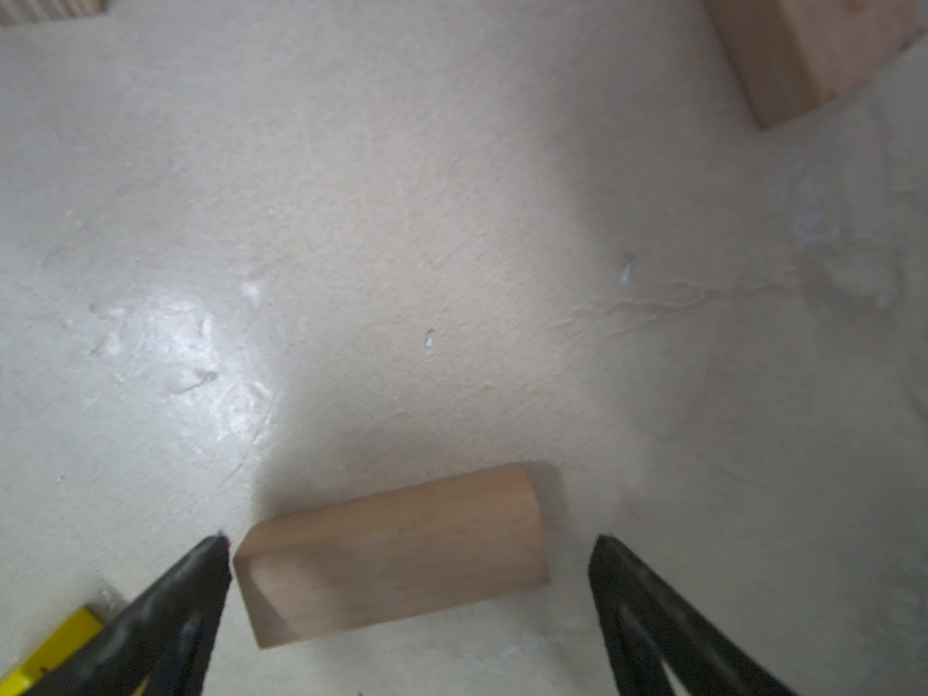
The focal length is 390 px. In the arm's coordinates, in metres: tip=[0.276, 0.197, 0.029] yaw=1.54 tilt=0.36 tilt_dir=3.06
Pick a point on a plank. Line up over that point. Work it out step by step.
Plank: at (393, 554)
Going straight down, the gripper lands at: (406, 558)
Offset right in the image: about -0.003 m
Offset up in the image: about 0.001 m
Image right, in the arm's axes = (cos(yaw), sin(yaw)) = (cos(1.54), sin(1.54)) = (0.031, 1.000)
Image up, in the arm's axes = (-sin(yaw), cos(yaw)) = (-1.000, 0.031)
Move = offset right * image right + offset up * image up = -0.003 * (0.031, 1.000) + 0.001 * (-1.000, 0.031) = (-0.001, -0.003) m
Target = tip + move = (0.276, 0.197) + (-0.001, -0.003) = (0.275, 0.194) m
Distance to move = sqrt((-0.001)^2 + (-0.003)^2) = 0.003 m
Already lined up (within 0.02 m)? 0.003 < 0.02, so yes
